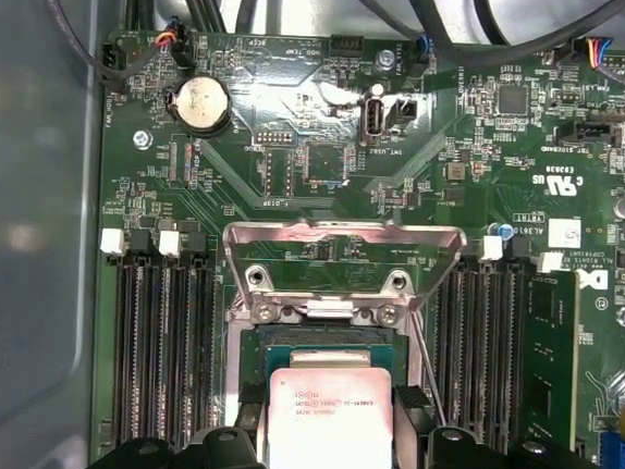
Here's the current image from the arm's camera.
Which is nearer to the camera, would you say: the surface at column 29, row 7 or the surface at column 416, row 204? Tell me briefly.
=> The surface at column 29, row 7, by the look of it.
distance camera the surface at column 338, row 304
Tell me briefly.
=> About 0.165 m.
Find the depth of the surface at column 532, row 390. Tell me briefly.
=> 0.159 m or so.
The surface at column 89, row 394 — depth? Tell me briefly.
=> I'd estimate 0.167 m.
